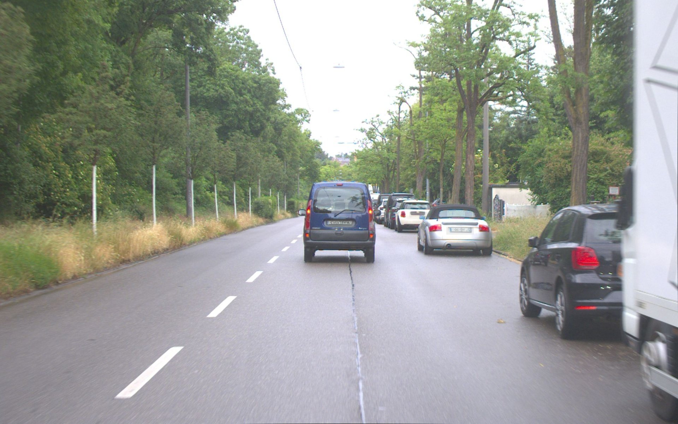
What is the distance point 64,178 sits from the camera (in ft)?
158

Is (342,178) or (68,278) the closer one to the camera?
(68,278)

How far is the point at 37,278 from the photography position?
19.9 m

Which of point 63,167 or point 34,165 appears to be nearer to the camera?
point 34,165

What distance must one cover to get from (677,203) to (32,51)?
46.7ft

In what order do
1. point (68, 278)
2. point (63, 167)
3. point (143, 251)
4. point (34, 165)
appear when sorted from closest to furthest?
1. point (68, 278)
2. point (143, 251)
3. point (34, 165)
4. point (63, 167)

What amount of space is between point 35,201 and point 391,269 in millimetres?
23201

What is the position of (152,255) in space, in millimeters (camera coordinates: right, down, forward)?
(-4582, 1171, 29989)

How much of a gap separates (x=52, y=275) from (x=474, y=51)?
103 feet

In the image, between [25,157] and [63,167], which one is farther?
[63,167]

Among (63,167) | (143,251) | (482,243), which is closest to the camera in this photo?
(143,251)

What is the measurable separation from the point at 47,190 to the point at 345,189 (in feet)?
79.9

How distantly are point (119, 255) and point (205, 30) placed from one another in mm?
43378

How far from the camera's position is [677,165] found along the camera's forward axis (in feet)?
22.8

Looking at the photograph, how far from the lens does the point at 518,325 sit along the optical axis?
14.1 metres

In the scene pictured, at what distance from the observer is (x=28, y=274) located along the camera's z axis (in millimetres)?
19560

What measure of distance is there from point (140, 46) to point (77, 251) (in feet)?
183

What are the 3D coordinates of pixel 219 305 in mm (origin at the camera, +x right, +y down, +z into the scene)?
(-1593, 1318, 16375)

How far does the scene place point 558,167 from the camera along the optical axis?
49882 millimetres

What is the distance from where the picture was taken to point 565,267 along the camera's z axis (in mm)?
12705

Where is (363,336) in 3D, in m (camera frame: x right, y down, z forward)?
(0.29, 1.39, 13.13)

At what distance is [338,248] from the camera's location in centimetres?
2691

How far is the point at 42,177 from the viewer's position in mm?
44016
